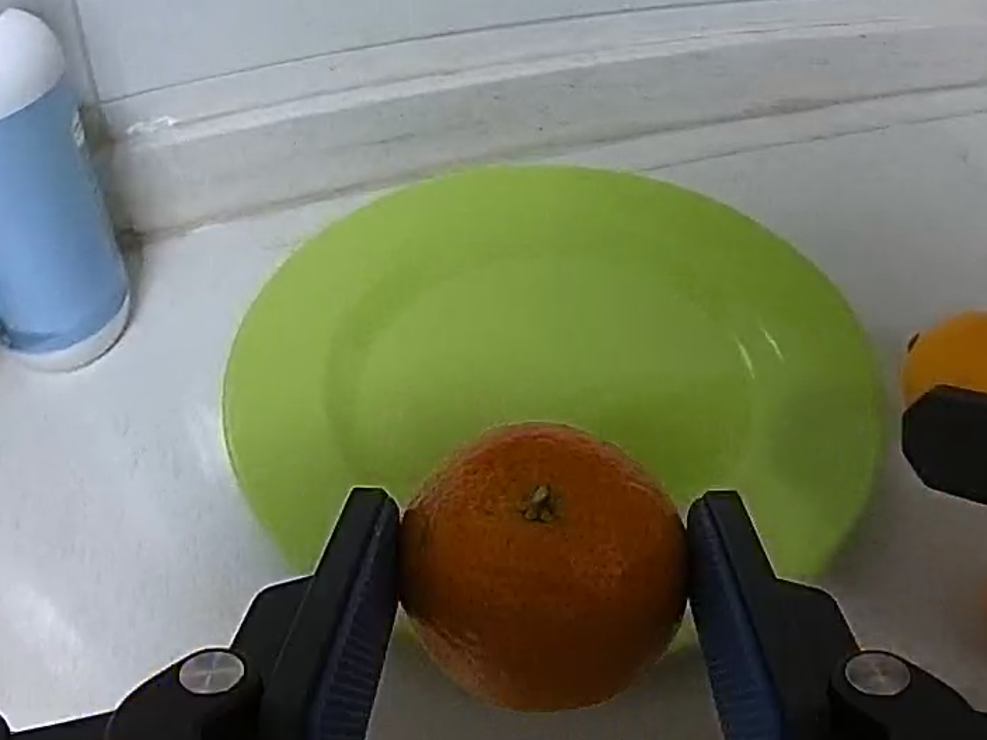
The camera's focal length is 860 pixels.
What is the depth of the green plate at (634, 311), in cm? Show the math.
True size ≈ 22.3 cm
Edges: (228, 363), (878, 374)
Size in pixels = √((878 − 228)² + (374 − 363)²) = 650 px
Distance = focal length × true size / size in pixels = 860 × 22.3 / 650 = 29.5 cm
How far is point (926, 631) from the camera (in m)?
0.227
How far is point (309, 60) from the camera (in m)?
0.357
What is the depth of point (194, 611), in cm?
22.7
